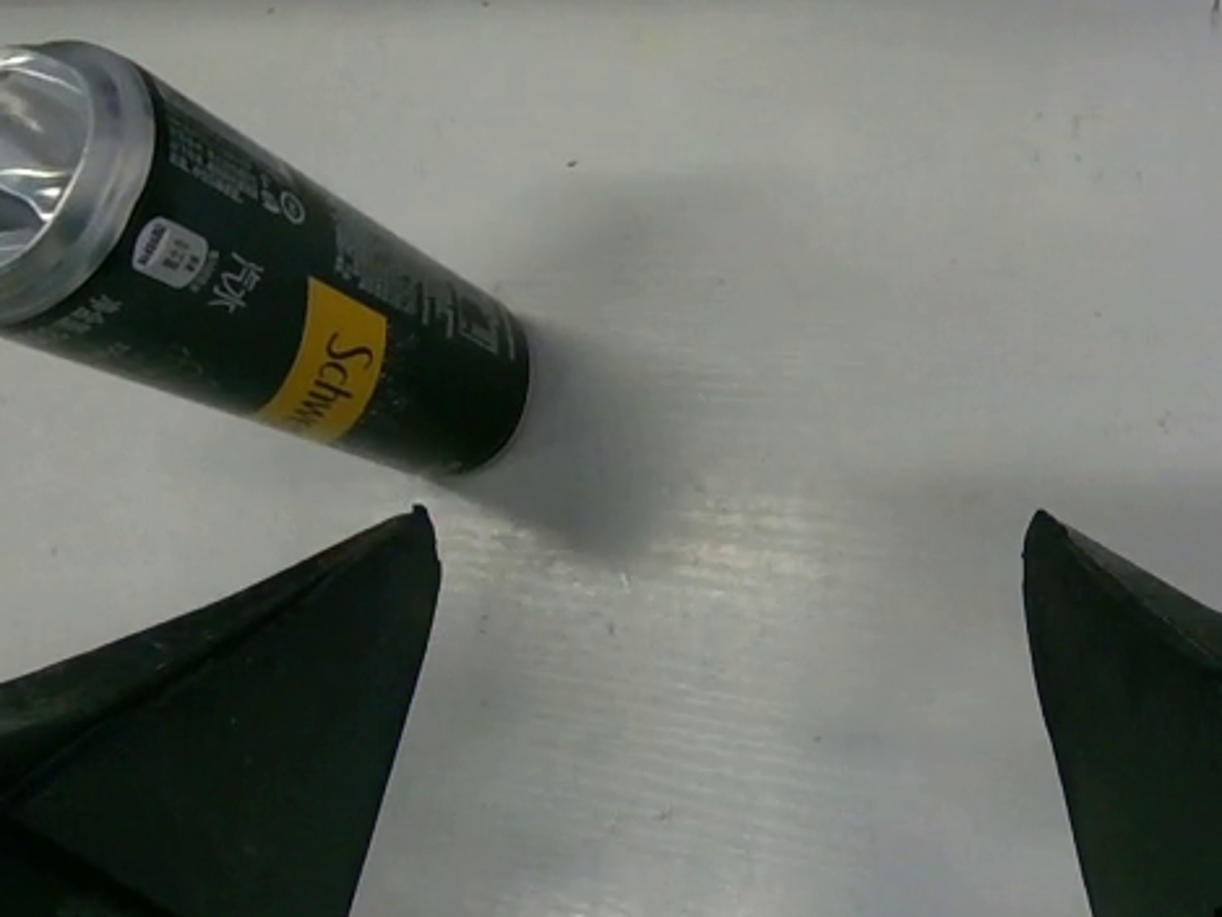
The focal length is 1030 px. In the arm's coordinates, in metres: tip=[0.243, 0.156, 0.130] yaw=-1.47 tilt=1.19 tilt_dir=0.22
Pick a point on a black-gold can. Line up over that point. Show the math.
Black-gold can: at (95, 222)
Where the gripper would land: (875, 630)
Error right in the picture ≈ -0.104 m
Error up in the picture ≈ 0.055 m
Picture right, in the arm's axes = (cos(yaw), sin(yaw)) = (cos(-1.47), sin(-1.47)) = (0.101, -0.995)
Picture up, in the arm's axes = (-sin(yaw), cos(yaw)) = (0.995, 0.101)
Move = error right * picture right + error up * picture up = -0.104 * (0.101, -0.995) + 0.055 * (0.995, 0.101) = (0.044, 0.109) m
New position = tip + move = (0.243, 0.156) + (0.044, 0.109) = (0.287, 0.265) m
Distance to move = sqrt(0.044^2 + 0.109^2) = 0.118 m
Already lined up (within 0.02 m)? 0.118 >= 0.02, so no
